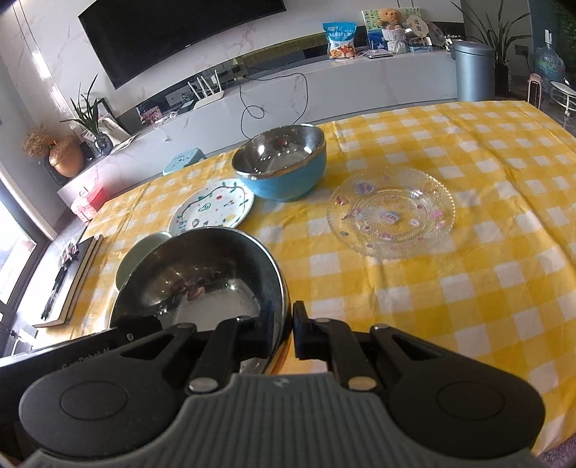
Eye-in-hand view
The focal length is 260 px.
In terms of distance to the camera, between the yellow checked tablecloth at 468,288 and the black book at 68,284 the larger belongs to the black book.
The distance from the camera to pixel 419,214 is 27 cm.
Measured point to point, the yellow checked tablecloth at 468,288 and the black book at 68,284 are 59 cm apart.
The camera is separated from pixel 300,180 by 31 cm.
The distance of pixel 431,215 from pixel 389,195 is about 6 cm.
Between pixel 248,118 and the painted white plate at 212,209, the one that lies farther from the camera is pixel 248,118.
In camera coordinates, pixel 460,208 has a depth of 26 cm.
